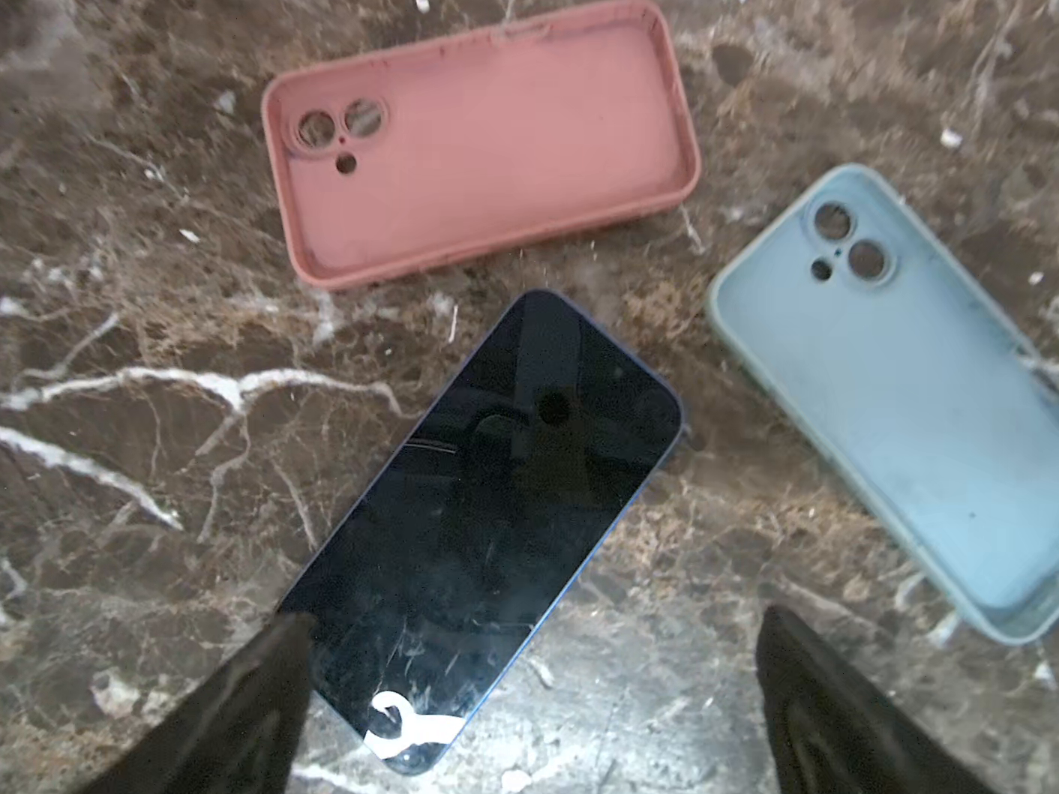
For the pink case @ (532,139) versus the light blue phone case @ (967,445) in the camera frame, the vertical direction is up.
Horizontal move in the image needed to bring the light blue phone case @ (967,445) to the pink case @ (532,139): left.
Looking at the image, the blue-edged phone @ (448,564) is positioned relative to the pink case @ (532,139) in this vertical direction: down.
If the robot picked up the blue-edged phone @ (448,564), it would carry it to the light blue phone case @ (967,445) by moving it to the right in the frame.
